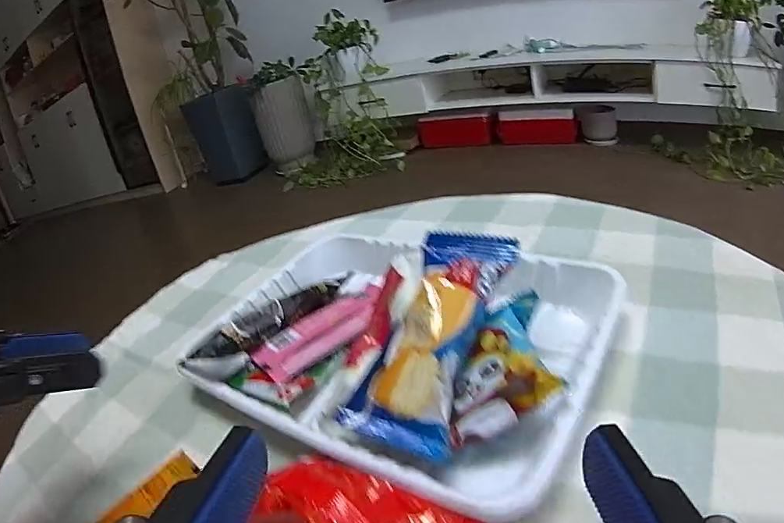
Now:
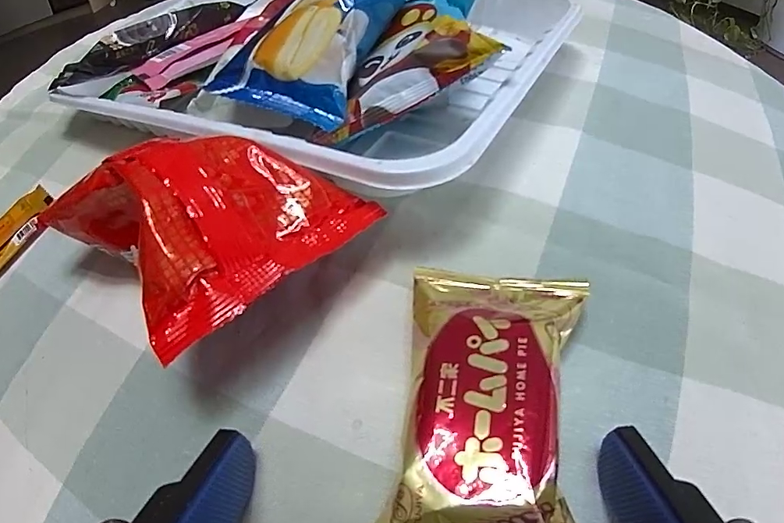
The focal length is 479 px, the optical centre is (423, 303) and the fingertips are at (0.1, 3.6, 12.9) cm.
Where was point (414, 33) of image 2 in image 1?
[494, 364]
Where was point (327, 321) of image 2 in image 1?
out of view
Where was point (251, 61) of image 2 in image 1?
[370, 396]
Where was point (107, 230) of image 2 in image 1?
out of view
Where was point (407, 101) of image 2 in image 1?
[494, 429]
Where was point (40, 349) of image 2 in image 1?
out of view
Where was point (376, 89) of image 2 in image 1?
[469, 419]
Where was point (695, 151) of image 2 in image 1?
[725, 407]
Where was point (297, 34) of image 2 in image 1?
[406, 378]
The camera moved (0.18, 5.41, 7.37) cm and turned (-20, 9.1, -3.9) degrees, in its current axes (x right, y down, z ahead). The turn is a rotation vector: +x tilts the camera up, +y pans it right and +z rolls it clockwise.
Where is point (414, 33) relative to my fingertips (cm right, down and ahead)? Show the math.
In image 1: (494, 364)
Lens distortion: too large to triangulate
Depth ~ 16.9 cm
Right of the camera ~ -0.3 cm
Down from the camera ~ -10.7 cm
From the fingertips = (right, down, depth) - fingertips = (-0.3, -10.7, 16.9) - (0.1, 3.6, 12.9) = (-0.4, -14.3, 4.0) cm
Between the fingers? no
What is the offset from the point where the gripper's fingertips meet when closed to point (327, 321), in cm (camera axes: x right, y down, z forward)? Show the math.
In image 1: out of view, so can't triangulate
Depth ~ 14.4 cm
Right of the camera = (x - centre x) * depth / focal length = (327 - 423) * 14.4 / 479 = -2.9 cm
Down from the camera = (y - centre y) * depth / focal length = (321 - 303) * 14.4 / 479 = 0.5 cm
From the fingertips = (right, down, depth) - fingertips = (-2.9, 0.5, 14.4) - (0.1, 3.6, 12.9) = (-3.0, -3.1, 1.5) cm
Between the fingers? no
